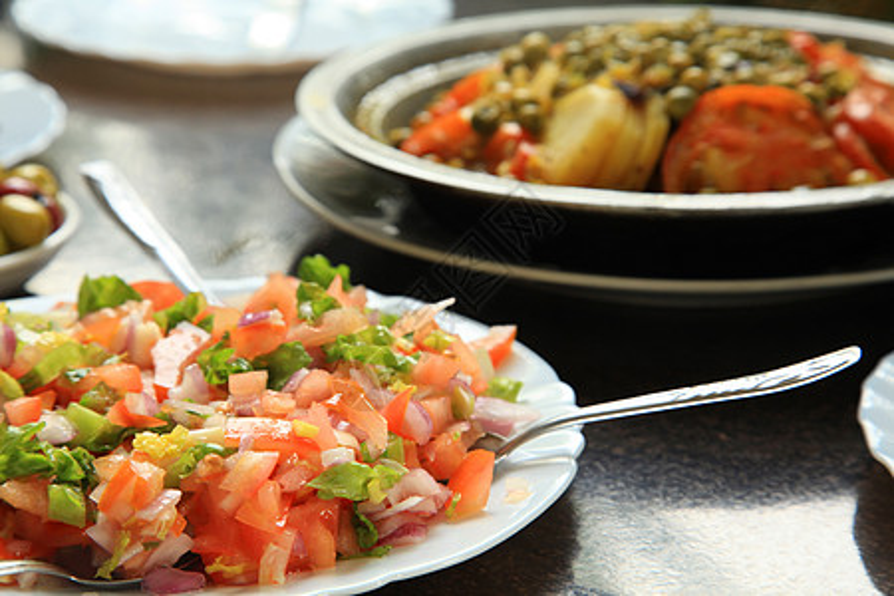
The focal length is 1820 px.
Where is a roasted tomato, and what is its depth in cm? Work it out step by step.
Position in the image: (751, 144)
Opposite edges: (668, 146), (835, 144)
Span in pixels = √((835 − 668)² + (146 − 144)²) = 167 px
Physical span ≈ 7.0 cm
Distance from the camera = focal length × physical span ÷ span in pixels = 1820 × 7.0 ÷ 167 = 76.3 cm
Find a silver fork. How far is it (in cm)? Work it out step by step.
Position in the image: (688, 398)
Opposite edges: (477, 446), (859, 358)
Span in pixels = √((859 − 477)² + (446 − 358)²) = 392 px
Physical span ≈ 12.1 cm
Distance from the camera = focal length × physical span ÷ span in pixels = 1820 × 12.1 ÷ 392 = 56.2 cm
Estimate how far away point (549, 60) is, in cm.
86.4
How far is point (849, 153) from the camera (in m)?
0.774
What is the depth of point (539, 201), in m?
0.681
